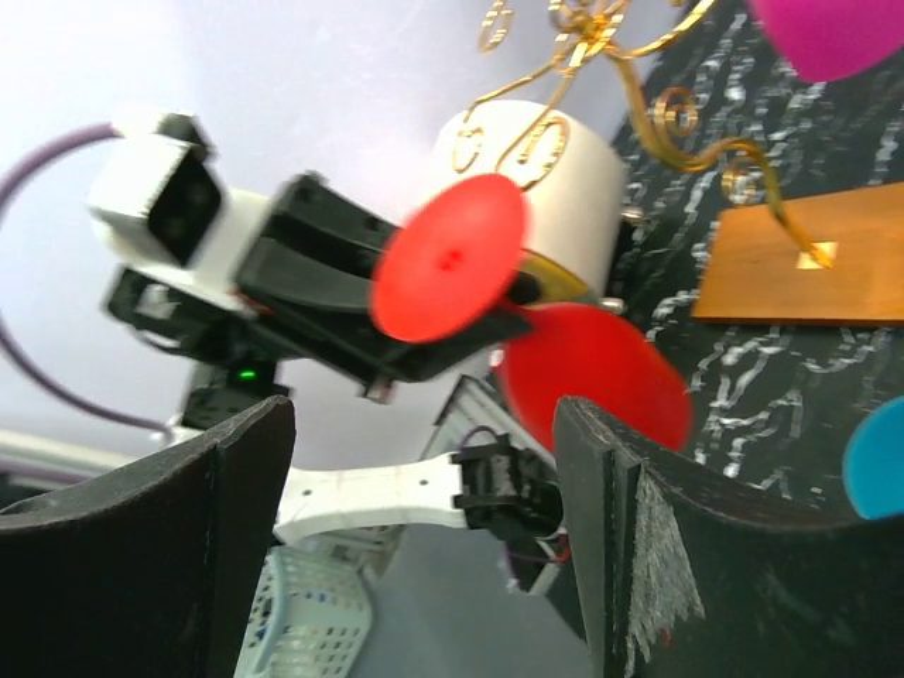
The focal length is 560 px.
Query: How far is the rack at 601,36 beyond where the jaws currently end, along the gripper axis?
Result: To be level with the rack at 601,36, the gripper must still advance 26.6 cm.
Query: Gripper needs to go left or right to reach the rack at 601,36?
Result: Horizontally, the rack at 601,36 is offset from the gripper to the right.
